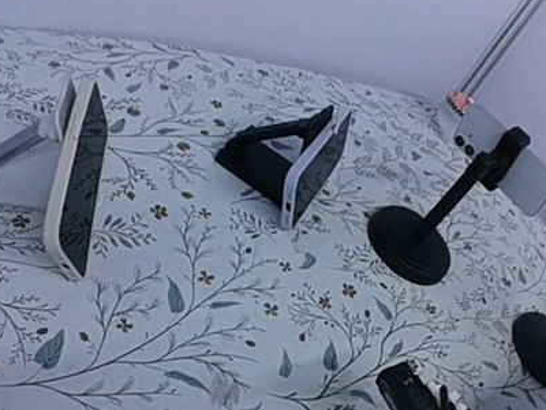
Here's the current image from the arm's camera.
Distance from camera: which is greater, the spot at <89, 187> or the spot at <374, 29>?
(a) the spot at <374, 29>
(b) the spot at <89, 187>
Answer: (a) the spot at <374, 29>
Distance from camera: which is greater, the spot at <134, 56> or the spot at <154, 261>?
(a) the spot at <154, 261>
(b) the spot at <134, 56>
Answer: (b) the spot at <134, 56>
Distance from camera: which is greater, the spot at <94, 97> or the spot at <359, 120>?
(a) the spot at <359, 120>
(b) the spot at <94, 97>
Answer: (a) the spot at <359, 120>
